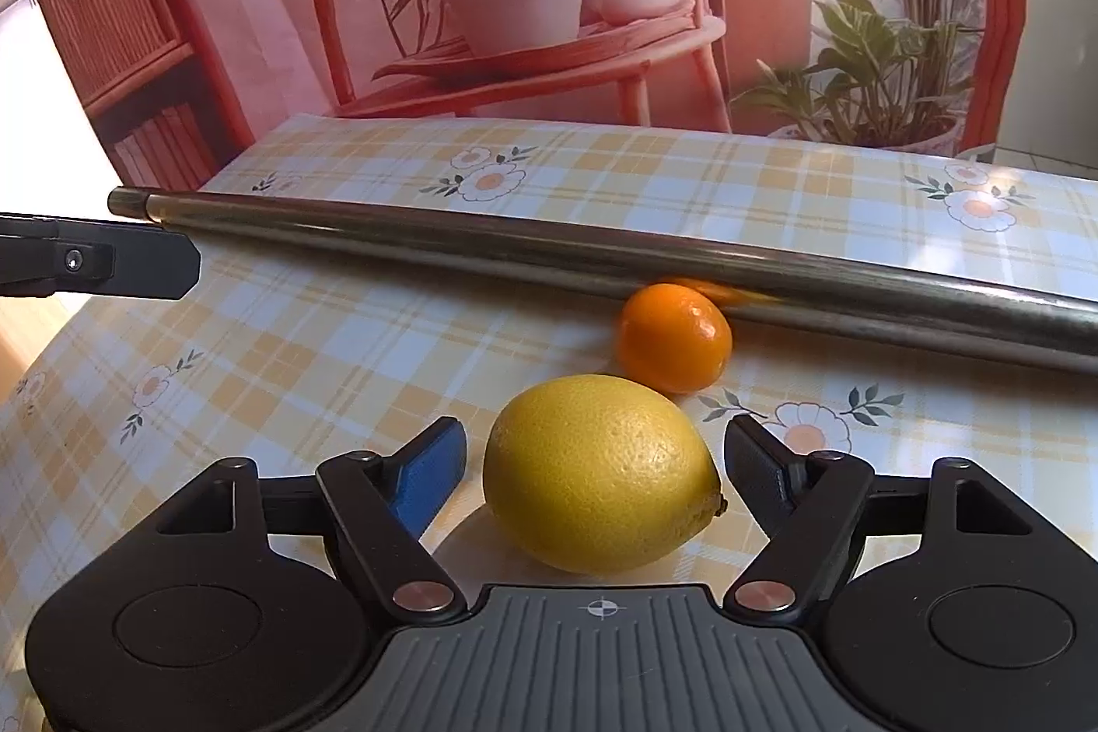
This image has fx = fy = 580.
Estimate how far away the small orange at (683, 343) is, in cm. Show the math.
True span ≈ 3.8 cm
Edge pixels: (621, 317), (726, 361)
Span in the image = √((726 - 621)² + (361 - 317)²) = 114 px
Distance from the camera = focal length · true span / span in the image = 580 · 3.8 / 114 = 19.3 cm
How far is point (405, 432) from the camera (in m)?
0.208
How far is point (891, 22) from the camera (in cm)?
60.4
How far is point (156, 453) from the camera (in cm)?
21.6
